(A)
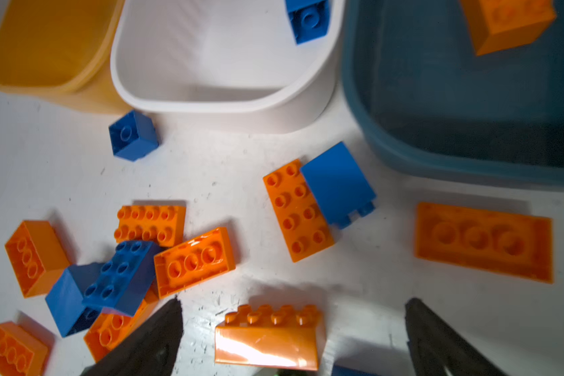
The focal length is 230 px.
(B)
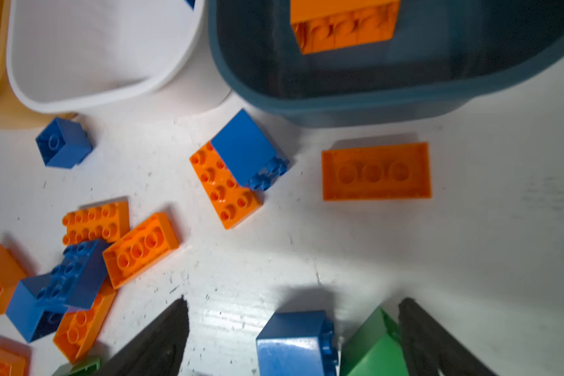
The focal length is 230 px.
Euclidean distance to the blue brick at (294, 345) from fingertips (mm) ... 50
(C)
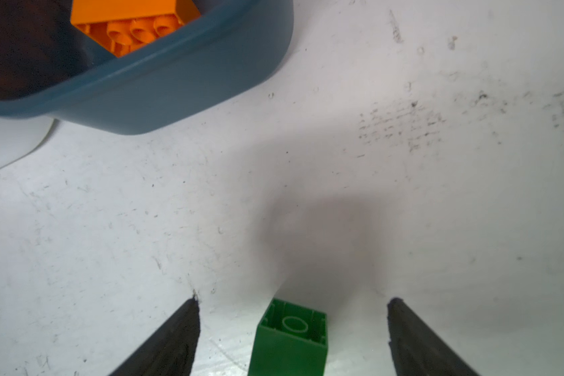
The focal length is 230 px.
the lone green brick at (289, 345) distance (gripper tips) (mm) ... 15
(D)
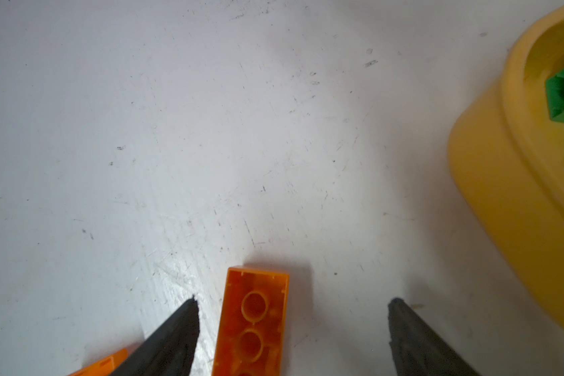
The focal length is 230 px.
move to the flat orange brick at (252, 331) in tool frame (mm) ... 19 left / 22 down / 5 forward
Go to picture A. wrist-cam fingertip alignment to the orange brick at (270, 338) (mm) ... 13 left / 46 down
